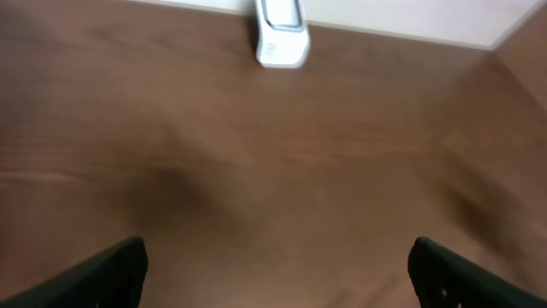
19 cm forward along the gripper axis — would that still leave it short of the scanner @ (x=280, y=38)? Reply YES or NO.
YES
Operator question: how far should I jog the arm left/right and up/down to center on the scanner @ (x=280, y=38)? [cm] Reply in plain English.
Shift it 0.8 cm right and 4.2 cm up.
